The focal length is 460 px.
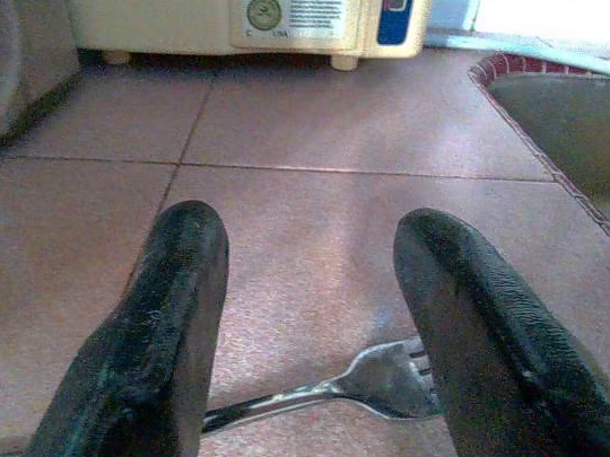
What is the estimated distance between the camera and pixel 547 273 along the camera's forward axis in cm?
17.8

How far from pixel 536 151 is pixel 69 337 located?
24.3 centimetres

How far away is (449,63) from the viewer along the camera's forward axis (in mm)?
353

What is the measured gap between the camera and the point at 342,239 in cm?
18.1

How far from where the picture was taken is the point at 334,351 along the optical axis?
140 mm

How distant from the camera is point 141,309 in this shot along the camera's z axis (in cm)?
6.4

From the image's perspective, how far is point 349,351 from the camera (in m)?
0.140

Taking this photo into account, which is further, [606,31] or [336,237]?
[606,31]

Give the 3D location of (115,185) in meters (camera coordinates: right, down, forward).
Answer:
(-0.082, -0.019, 0.195)

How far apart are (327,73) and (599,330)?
0.742 feet

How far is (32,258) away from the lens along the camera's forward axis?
6.21 inches

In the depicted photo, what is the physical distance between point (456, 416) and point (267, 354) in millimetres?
70

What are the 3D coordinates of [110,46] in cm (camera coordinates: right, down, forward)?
(-11.7, -10.9, 26.5)

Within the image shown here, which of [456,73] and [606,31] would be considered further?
[606,31]

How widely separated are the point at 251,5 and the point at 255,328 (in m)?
0.197

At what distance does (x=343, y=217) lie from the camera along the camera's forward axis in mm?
192

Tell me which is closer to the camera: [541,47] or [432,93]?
[432,93]

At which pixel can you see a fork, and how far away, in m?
(376, 383), 0.132 m
